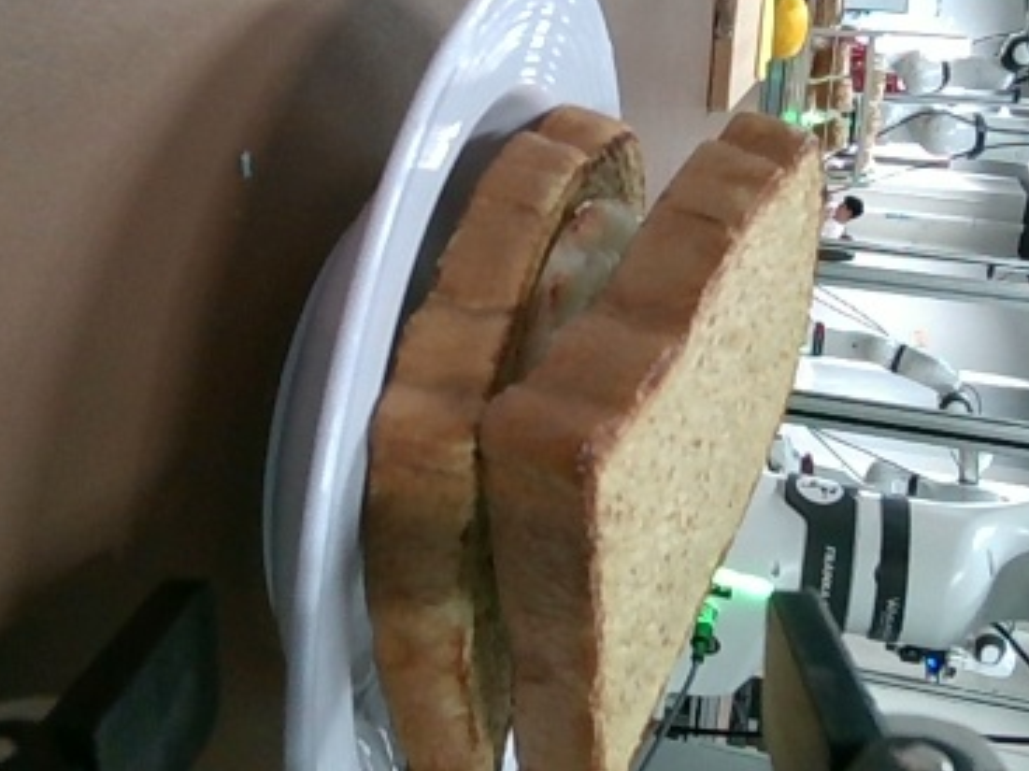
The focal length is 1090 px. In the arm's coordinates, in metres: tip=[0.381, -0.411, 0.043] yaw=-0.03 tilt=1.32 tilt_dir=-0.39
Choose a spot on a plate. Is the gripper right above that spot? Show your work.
Plate: at (528, 51)
Going straight down, the gripper lands at: (283, 618)
Error right in the image ≈ 0.099 m
Error up in the image ≈ 0.066 m
Image right, in the arm's axes = (cos(yaw), sin(yaw)) = (cos(-0.03), sin(-0.03)) = (1.000, -0.030)
Image up, in the arm's axes = (-sin(yaw), cos(yaw)) = (0.030, 1.000)
Move = error right × image right + error up × image up = 0.099 × (1.000, -0.030) + 0.066 × (0.030, 1.000) = (0.101, 0.063) m
Target = tip + move = (0.381, -0.411) + (0.101, 0.063) = (0.482, -0.348) m
Length of the move = √(0.101² + 0.063²) = 0.119 m
Lined up (within 0.02 m)? 0.119 ≥ 0.02, so no
